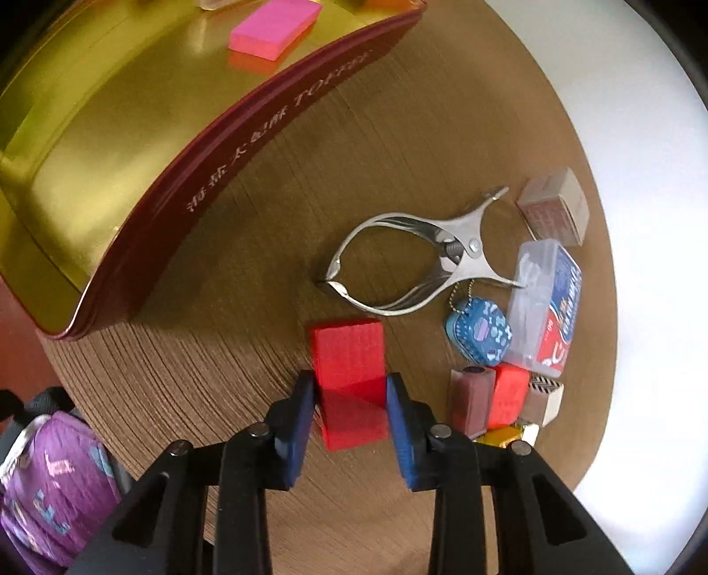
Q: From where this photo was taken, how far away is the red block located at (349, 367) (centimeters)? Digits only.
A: 11.1
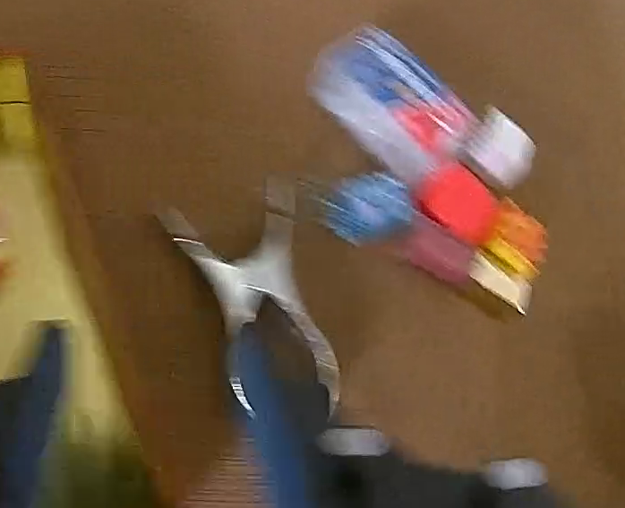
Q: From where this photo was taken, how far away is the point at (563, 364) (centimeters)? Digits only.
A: 32.8
